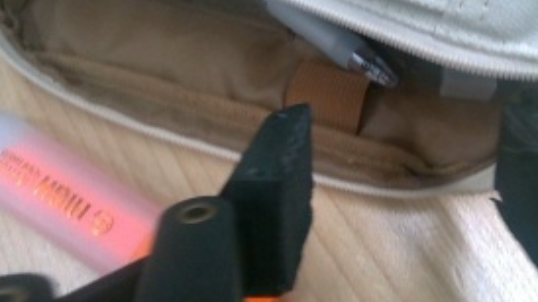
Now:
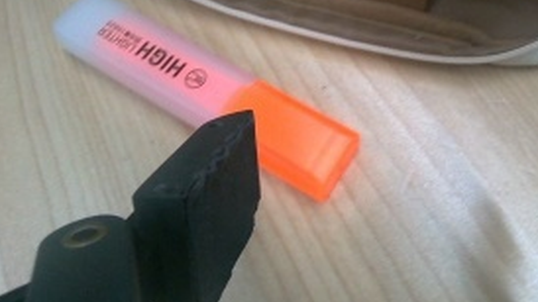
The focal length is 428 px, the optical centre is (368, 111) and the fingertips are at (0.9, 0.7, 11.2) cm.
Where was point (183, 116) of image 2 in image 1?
[89, 263]
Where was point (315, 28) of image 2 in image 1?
[239, 150]
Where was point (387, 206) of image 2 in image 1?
out of view
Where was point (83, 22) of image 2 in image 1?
out of view
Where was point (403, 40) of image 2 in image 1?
[335, 165]
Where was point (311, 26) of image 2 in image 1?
[235, 147]
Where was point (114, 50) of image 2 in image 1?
[10, 186]
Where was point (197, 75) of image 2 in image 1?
[102, 219]
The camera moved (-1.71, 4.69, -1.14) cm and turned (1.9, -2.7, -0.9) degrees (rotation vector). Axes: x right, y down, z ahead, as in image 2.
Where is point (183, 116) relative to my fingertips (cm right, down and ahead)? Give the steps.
Same point in image 1: (89, 263)
Lens distortion: small
With the camera's turn undone = (89, 263) rotated by (-1.9, 2.7, 0.9) degrees = (111, 270)
Disparity in y = 270 - 116 = 154 px
Pixels from centre = 270 - 111 = 159 px
Depth = (focal length * move down - pixels from centre * move ahead) / disparity = (428 * 4.69 - 159 * (-1.14)) / 154 = (2007.32 - (-181.26)) / 154 = 2188.58 / 154 = 14.2 cm
Right of the camera = (x - centre x) * depth / focal length = (183 - 368) * 14.2 / 428 = -6.1 cm
Down from the camera = (y - centre y) * depth / focal length = (116 - 111) * 14.2 / 428 = 0.2 cm
From the fingertips = (right, down, depth) - fingertips = (-6.1, 0.2, 14.2) - (0.9, 0.7, 11.2) = (-7.0, -0.5, 3.0) cm
If I closed now, would that point be between the fingertips? no
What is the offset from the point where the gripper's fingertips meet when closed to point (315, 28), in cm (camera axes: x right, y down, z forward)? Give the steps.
Same point in image 1: (239, 150)
Lens distortion: small
With the camera's turn undone = (239, 150) rotated by (-1.9, 2.7, 0.9) degrees = (260, 162)
Disparity in y = 162 - 28 = 134 px
Pixels from centre = 162 - 111 = 51 px
Depth = (focal length * move down - pixels from centre * move ahead) / disparity = (428 * 4.69 - 51 * (-1.14)) / 134 = (2007.32 - (-58.14)) / 134 = 2065.46 / 134 = 15.4 cm
Right of the camera = (x - centre x) * depth / focal length = (315 - 368) * 15.4 / 428 = -1.9 cm
Down from the camera = (y - centre y) * depth / focal length = (28 - 111) * 15.4 / 428 = -3.0 cm
From the fingertips = (right, down, depth) - fingertips = (-1.9, -3.0, 15.4) - (0.9, 0.7, 11.2) = (-2.8, -3.7, 4.2) cm
If I closed now, would that point be between the fingertips? no
